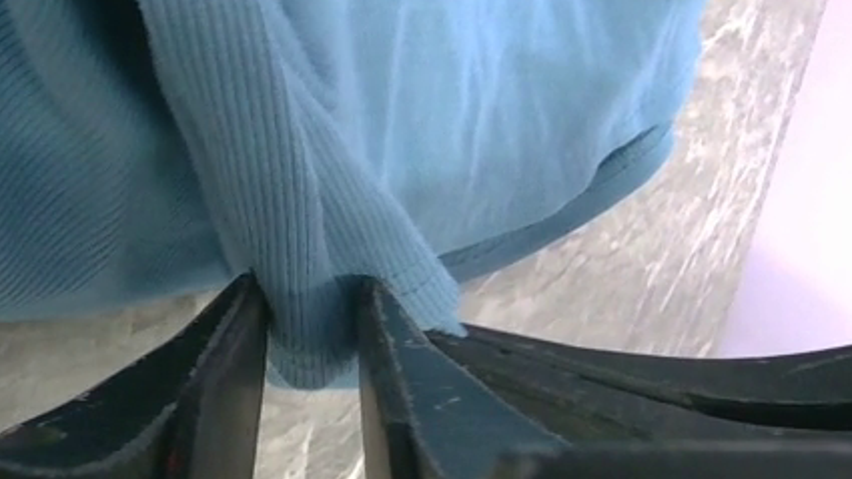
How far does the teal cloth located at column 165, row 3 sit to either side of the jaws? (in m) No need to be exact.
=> 0.02 m left
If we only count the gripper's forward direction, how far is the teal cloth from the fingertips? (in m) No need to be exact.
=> 0.02 m
